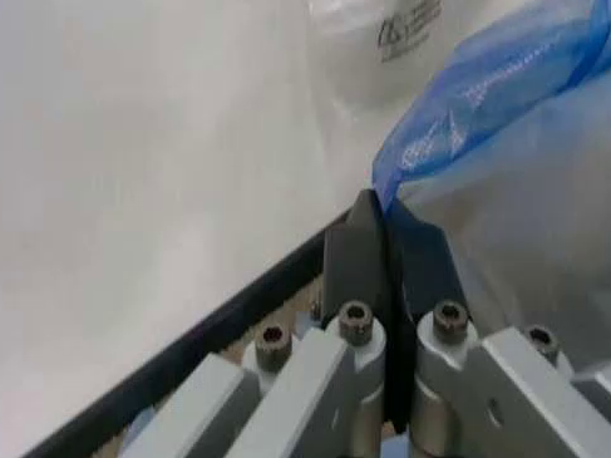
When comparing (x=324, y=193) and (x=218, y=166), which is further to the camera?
(x=324, y=193)

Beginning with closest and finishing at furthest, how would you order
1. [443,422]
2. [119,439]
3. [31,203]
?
[443,422]
[31,203]
[119,439]

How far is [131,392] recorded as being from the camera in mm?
462

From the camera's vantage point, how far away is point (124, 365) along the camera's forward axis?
44.9 cm

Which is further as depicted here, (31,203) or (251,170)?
(251,170)

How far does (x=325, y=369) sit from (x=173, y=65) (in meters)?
0.290

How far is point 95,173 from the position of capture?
1.092 ft

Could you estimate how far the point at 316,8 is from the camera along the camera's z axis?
327mm

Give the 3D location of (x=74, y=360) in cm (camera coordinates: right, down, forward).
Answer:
(-22.0, 9.4, 41.3)

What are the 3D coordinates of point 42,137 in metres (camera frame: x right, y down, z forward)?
(-0.185, -0.049, 0.301)

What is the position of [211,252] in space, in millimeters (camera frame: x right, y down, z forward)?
(-96, 18, 433)

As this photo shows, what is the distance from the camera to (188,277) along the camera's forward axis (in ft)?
1.421

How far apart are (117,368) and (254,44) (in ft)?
0.948

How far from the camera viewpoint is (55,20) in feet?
0.889

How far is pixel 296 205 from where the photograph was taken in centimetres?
46.4

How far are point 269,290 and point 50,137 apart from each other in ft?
0.859

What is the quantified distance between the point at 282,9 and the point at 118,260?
22.1 centimetres

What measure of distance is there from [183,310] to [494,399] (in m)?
0.415

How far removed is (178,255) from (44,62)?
174mm

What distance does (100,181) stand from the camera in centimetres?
33.8

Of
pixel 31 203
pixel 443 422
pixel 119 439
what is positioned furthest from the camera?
pixel 119 439

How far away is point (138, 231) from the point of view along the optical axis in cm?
37.7

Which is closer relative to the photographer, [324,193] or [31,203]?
[31,203]
